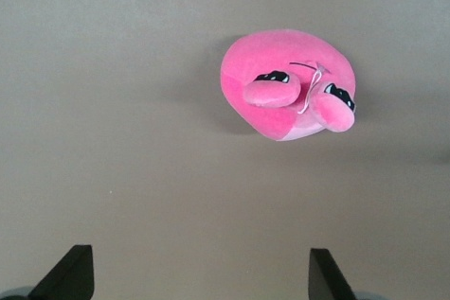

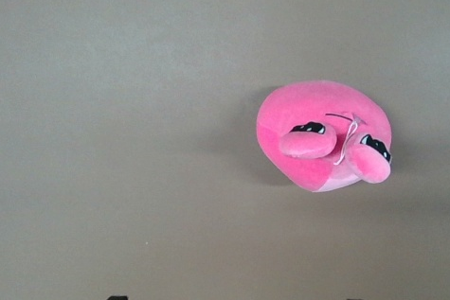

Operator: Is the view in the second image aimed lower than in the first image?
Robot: No.
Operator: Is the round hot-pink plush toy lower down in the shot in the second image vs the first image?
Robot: Yes.
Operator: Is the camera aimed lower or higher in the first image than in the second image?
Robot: Lower.
